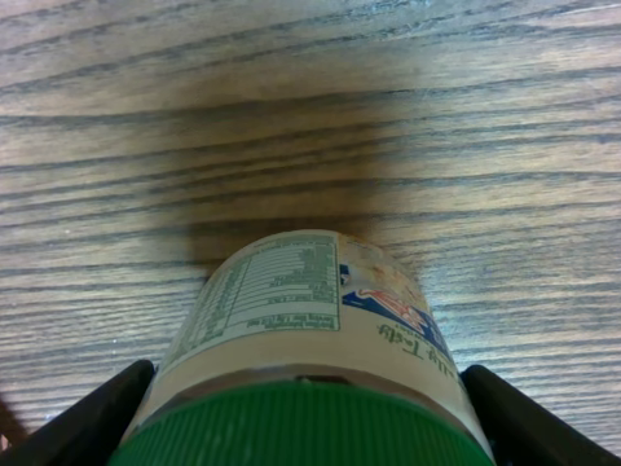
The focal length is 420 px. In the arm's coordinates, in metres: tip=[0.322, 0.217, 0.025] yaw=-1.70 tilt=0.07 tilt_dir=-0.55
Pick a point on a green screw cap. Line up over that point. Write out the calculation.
Green screw cap: at (305, 427)
Going straight down, the gripper lands at: (319, 311)
Gap right in the image: about -0.003 m
Gap up in the image: about 0.022 m, after correcting for the viewing angle (in raw pixels, the point is below the landing spot)
Image right, in the arm's axes = (cos(yaw), sin(yaw)) = (cos(-1.70), sin(-1.70)) = (-0.129, -0.992)
Image up, in the arm's axes = (-sin(yaw), cos(yaw)) = (0.992, -0.129)
Move = gap right * image right + gap up * image up = -0.003 * (-0.129, -0.992) + 0.022 * (0.992, -0.129) = (0.022, 0.000) m
New position = tip + move = (0.322, 0.217) + (0.022, 0.000) = (0.344, 0.217) m
Distance to move = sqrt(0.022^2 + 0.000^2) = 0.022 m
Lined up to begin with (within 0.02 m)? 0.022 >= 0.02, so no
